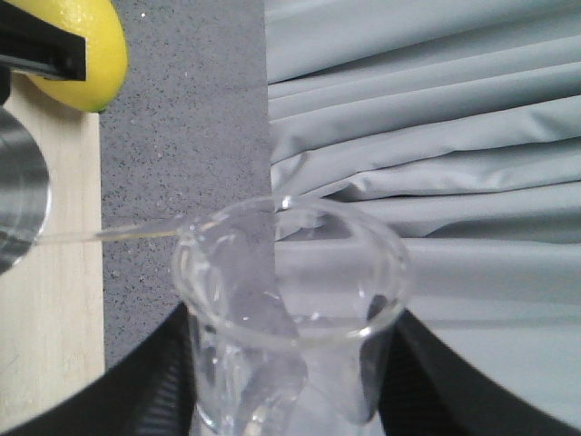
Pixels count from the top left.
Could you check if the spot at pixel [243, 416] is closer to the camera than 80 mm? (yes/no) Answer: no
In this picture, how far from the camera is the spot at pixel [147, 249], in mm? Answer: 402 mm
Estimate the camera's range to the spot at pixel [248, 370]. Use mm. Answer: 90 mm
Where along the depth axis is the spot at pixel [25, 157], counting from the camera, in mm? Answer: 113 mm
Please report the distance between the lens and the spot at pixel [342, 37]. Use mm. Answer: 616 mm
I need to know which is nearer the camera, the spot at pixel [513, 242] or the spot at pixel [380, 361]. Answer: the spot at pixel [380, 361]
